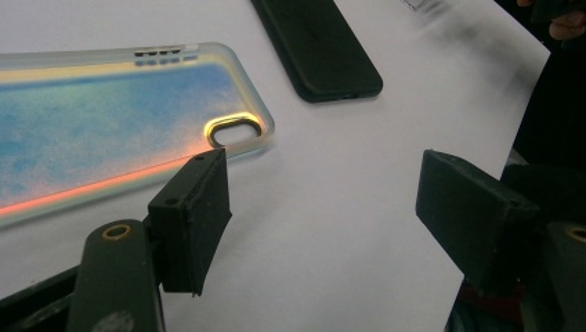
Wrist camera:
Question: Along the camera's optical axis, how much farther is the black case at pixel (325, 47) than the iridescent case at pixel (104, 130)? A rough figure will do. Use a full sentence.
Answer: From the viewpoint, the black case at pixel (325, 47) is farther than the iridescent case at pixel (104, 130) by approximately 81 mm.

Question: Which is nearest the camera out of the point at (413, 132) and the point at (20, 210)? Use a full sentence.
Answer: Weighing the point at (413, 132) against the point at (20, 210) for camera distance, the nearer is the point at (20, 210).

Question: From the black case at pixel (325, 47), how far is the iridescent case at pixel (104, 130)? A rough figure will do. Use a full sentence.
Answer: The distance separating the black case at pixel (325, 47) and the iridescent case at pixel (104, 130) is roughly 158 mm.

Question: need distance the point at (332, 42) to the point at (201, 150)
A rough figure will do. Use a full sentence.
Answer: The estimated distance from the point at (201, 150) to the point at (332, 42) is 139 mm.

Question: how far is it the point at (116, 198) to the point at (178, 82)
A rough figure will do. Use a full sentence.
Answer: From the point at (116, 198) to the point at (178, 82) it is 75 mm.

